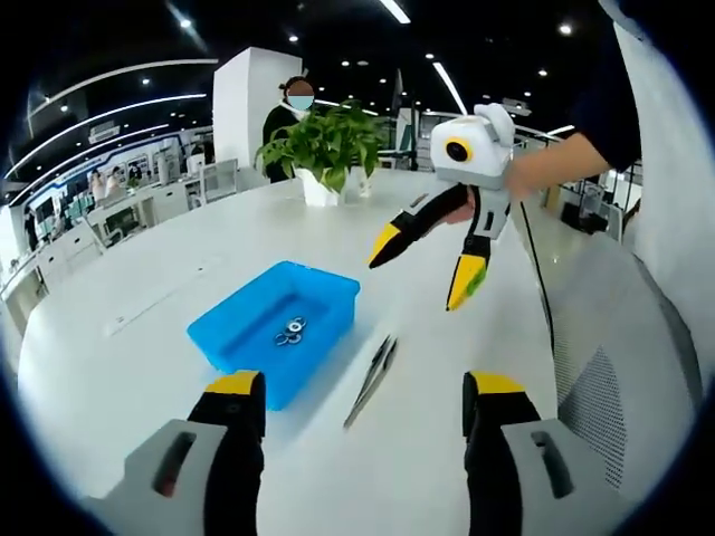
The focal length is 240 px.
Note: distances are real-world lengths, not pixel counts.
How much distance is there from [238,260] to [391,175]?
1.214m

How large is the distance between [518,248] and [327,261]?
0.460 meters

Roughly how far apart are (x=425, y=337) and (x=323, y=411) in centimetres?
14.4

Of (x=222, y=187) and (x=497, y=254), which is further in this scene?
(x=222, y=187)

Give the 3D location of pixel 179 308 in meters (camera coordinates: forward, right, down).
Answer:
(0.283, -0.284, 0.061)

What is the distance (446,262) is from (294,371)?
33.6 centimetres

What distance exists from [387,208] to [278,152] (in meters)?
0.375

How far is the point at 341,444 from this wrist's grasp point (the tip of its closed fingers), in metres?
0.095

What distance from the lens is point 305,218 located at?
63.3 centimetres

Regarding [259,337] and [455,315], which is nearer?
[259,337]

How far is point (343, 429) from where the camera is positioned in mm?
167

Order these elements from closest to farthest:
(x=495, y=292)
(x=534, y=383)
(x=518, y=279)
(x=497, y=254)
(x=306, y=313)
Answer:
(x=534, y=383)
(x=306, y=313)
(x=495, y=292)
(x=518, y=279)
(x=497, y=254)

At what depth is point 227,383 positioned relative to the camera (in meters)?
0.082

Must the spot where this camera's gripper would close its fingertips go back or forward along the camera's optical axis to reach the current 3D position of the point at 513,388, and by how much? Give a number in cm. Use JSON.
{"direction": "back", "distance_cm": 3.3}

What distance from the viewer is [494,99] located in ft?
11.756

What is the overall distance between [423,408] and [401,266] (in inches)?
10.32

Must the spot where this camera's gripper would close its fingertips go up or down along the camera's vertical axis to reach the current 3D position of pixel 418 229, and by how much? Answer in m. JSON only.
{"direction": "up", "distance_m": 0.099}

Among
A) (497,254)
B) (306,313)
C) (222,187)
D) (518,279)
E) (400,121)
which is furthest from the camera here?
(222,187)

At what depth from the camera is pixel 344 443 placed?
0.154m

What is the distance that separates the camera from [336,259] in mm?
425

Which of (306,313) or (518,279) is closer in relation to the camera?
(306,313)

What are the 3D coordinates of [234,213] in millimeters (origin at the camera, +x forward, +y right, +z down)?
(709, -439, -190)

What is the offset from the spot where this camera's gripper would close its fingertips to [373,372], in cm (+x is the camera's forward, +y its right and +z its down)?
(10.7, 0.8, 4.5)

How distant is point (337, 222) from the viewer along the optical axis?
60.2 cm

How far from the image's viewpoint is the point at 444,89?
3739mm

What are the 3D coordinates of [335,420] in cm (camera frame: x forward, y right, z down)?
(17.4, -2.3, 13.1)

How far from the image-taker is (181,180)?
6.724 ft
